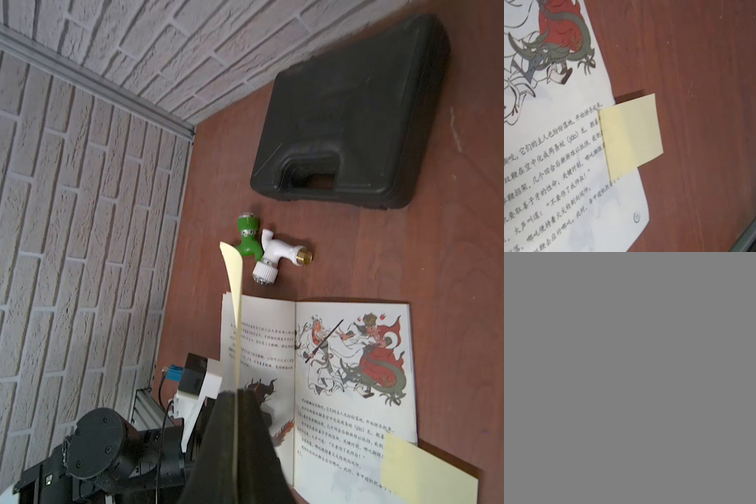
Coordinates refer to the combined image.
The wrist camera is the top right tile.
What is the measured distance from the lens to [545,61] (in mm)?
157

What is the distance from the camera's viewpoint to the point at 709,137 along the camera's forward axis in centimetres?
35.1

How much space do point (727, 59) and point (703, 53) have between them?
0.066 meters

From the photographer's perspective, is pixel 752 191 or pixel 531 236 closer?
pixel 531 236

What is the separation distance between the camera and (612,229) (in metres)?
0.201

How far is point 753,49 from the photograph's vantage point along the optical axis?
1.563ft

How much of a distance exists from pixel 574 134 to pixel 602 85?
46mm

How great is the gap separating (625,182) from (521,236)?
100 mm

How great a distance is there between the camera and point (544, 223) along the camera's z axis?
149 mm

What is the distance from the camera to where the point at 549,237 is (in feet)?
0.495

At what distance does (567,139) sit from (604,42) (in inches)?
3.16

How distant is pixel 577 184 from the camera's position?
0.569 ft

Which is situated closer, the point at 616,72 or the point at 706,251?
the point at 616,72

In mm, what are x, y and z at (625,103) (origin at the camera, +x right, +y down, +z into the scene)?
(-6, -17, 222)

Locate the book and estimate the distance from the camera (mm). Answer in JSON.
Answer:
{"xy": [534, 231], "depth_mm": 143}

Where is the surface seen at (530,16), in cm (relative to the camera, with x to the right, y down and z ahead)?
(-5.9, -6.3, 15.0)

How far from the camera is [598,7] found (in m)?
0.203

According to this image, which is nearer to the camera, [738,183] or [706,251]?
[706,251]
